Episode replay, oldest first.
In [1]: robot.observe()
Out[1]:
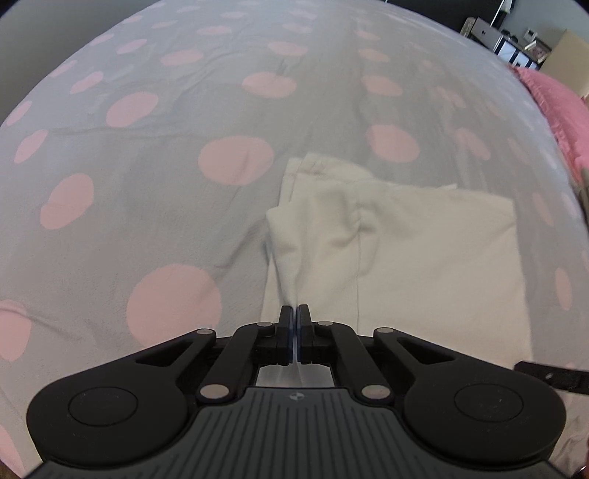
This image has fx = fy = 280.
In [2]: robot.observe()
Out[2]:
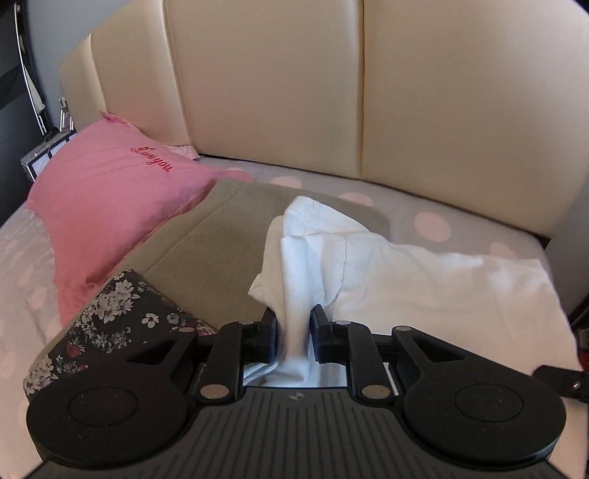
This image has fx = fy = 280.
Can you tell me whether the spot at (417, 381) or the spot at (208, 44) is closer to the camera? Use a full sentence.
In the depth comparison of the spot at (417, 381) and the spot at (208, 44), the closer one is the spot at (417, 381).
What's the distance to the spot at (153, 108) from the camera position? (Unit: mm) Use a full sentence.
The spot at (153, 108) lies at roughly 520 mm from the camera.
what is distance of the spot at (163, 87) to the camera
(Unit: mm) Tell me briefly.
The depth of the spot at (163, 87) is 469 mm.
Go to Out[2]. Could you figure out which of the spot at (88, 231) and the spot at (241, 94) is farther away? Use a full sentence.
Of the spot at (88, 231) and the spot at (241, 94), the camera is farther from the spot at (241, 94).
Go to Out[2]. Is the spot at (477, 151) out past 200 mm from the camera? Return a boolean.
true
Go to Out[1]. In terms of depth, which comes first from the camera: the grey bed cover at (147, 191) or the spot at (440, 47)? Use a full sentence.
Of the grey bed cover at (147, 191) and the spot at (440, 47), the camera is closer to the grey bed cover at (147, 191).
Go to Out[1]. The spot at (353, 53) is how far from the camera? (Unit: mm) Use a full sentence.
In camera coordinates, the spot at (353, 53) has a depth of 429 mm.
